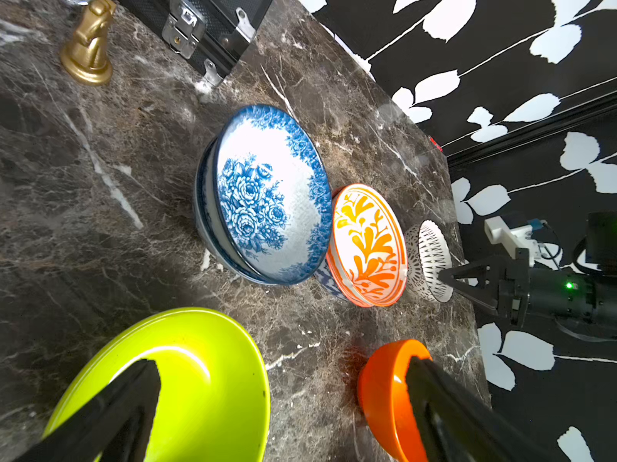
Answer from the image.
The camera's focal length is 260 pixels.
depth of point [558, 118] relative to point [273, 101], how much more
No need to be exact. -> 40 centimeters.
depth of point [390, 307] relative to point [76, 196], how much more
No need to be exact. -> 25 centimeters.
depth of point [480, 264] relative to the lime bowl at [224, 400], how much more
No need to be exact. -> 23 centimeters.
